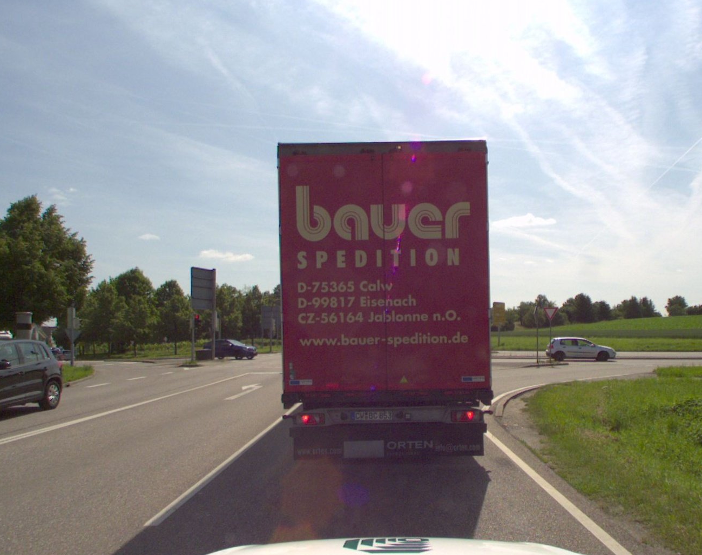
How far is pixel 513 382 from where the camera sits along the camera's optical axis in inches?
702

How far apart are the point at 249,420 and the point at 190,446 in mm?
2377

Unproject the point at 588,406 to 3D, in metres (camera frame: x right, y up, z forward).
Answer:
(6.03, -3.23, 12.68)

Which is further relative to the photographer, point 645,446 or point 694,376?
point 694,376

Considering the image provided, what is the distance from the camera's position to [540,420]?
9.35 m

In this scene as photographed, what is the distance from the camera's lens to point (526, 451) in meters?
6.53

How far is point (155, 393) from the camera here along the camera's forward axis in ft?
51.7

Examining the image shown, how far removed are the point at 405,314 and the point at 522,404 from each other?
6719 mm

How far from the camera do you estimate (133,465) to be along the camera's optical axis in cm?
647

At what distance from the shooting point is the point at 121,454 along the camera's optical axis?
23.3 ft

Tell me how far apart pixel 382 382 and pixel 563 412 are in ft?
20.2

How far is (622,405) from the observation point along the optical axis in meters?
11.7

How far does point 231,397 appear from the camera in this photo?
1409 cm

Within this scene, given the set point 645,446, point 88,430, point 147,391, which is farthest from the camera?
point 147,391

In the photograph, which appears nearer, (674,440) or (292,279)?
(292,279)

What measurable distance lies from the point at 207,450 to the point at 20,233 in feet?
95.7

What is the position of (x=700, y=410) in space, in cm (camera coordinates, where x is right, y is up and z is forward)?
(697, -261, 982)

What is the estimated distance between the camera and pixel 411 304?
656cm

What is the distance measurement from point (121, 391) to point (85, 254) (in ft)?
64.7

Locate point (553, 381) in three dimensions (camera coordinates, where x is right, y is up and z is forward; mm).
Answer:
(7678, -3877, 19133)

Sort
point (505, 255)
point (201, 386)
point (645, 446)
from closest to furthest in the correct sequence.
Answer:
point (505, 255)
point (645, 446)
point (201, 386)

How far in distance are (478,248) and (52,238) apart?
32.0 m

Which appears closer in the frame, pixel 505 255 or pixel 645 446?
pixel 505 255
